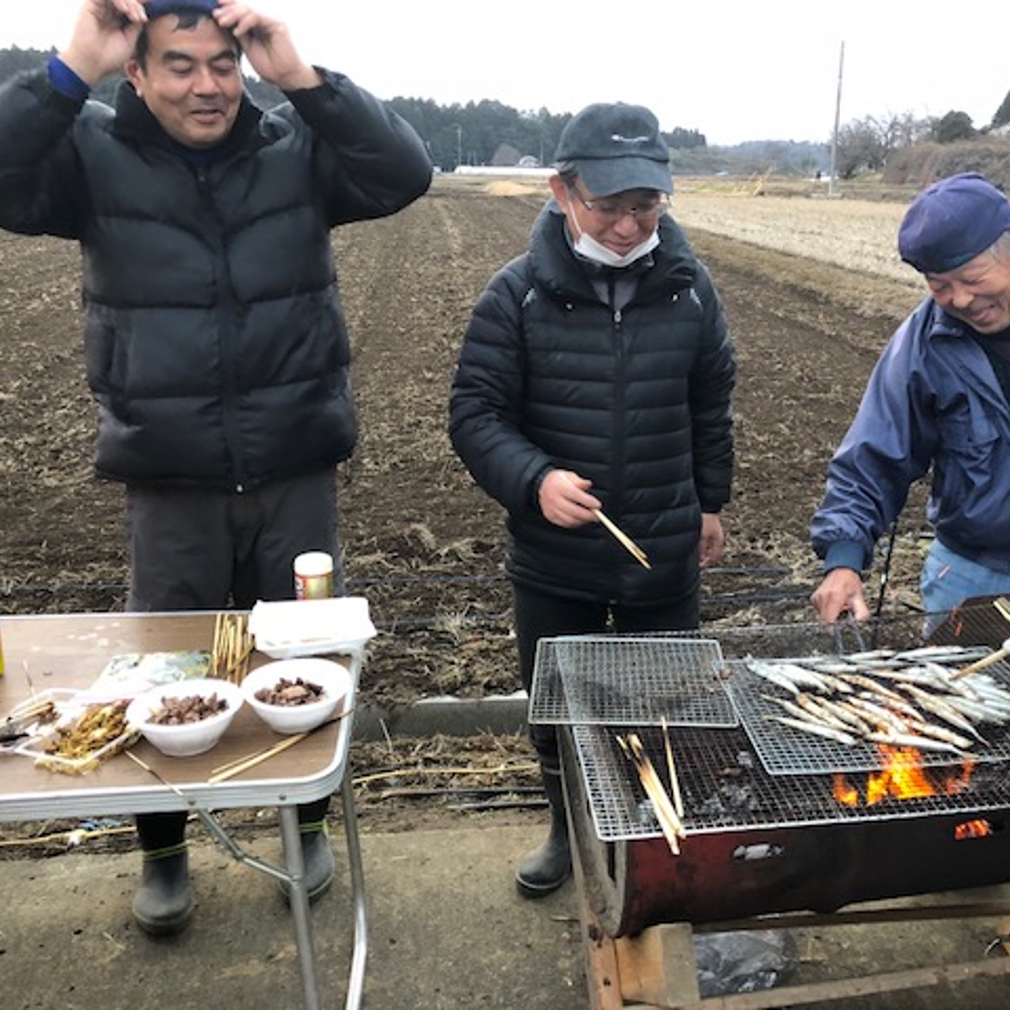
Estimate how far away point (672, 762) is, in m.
2.311
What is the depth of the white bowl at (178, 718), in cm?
236.7
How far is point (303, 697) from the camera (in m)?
2.570
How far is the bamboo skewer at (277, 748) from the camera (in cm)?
233.4
